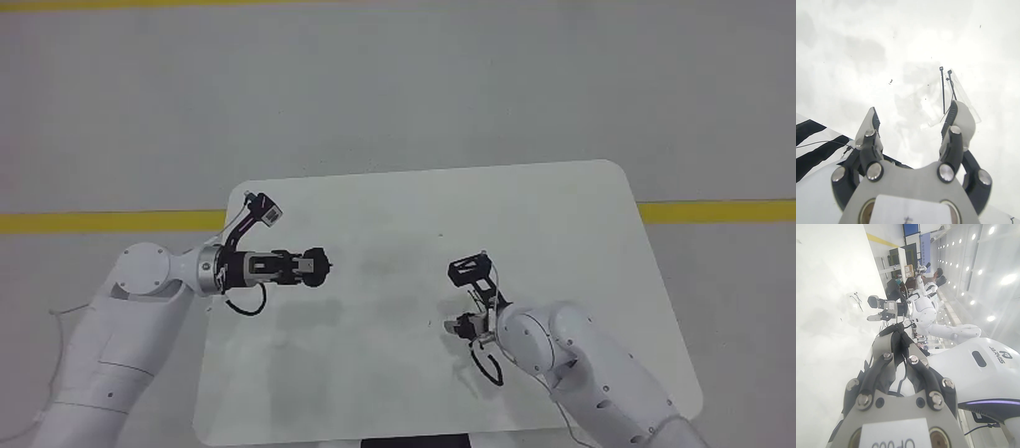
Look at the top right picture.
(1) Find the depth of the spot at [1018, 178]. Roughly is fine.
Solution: About 20 centimetres.
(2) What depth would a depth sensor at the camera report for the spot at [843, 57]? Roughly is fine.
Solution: About 20 centimetres.
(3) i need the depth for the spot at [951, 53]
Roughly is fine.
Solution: About 14 centimetres.
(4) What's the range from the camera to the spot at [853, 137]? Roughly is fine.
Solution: About 29 centimetres.
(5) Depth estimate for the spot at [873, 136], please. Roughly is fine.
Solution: About 9 centimetres.
